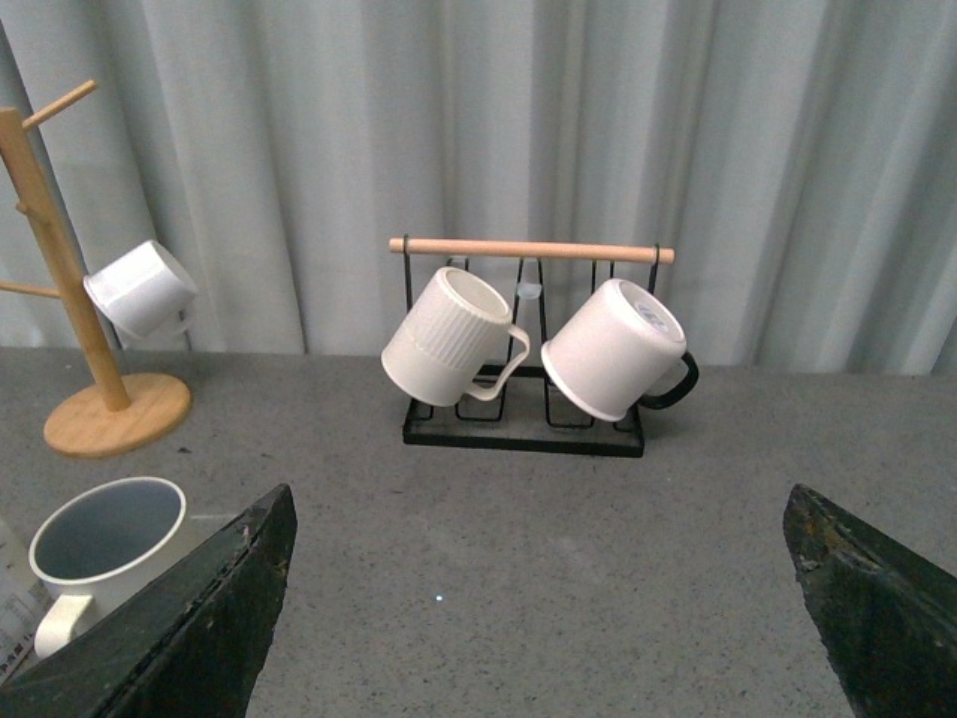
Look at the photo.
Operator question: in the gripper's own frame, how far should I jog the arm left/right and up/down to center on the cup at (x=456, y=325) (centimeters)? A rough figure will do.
3 cm left, then 14 cm down
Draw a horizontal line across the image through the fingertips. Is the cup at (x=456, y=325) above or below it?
above
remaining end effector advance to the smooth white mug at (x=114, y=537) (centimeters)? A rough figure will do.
20 cm
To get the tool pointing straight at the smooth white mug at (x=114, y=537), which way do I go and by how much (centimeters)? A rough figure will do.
25 cm left, then 22 cm down
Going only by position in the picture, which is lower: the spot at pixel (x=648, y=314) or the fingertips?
the fingertips
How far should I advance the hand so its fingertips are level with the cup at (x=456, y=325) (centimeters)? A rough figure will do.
35 cm
